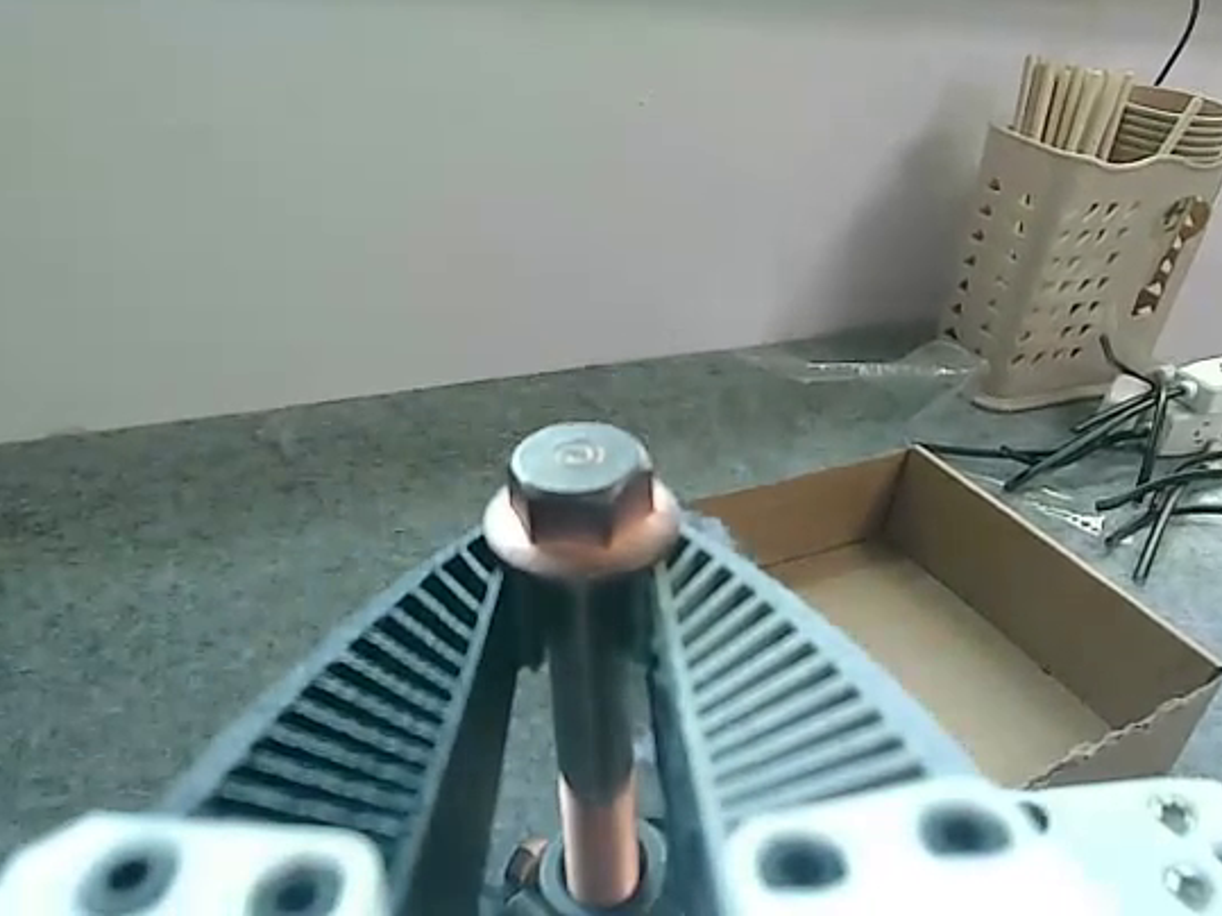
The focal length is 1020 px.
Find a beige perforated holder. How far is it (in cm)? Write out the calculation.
Position in the image: (1078, 248)
Endpoints: (1048, 403), (1109, 163)
Apparent size = √((1109 − 1048)² + (403 − 163)²) = 248 px
Physical size ≈ 15.4 cm
Distance from the camera = focal length × physical size ÷ apparent size = 1020 × 15.4 ÷ 248 = 63.3 cm
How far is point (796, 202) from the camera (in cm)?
62.4
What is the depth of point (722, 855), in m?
0.076
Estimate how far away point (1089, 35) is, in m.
0.675
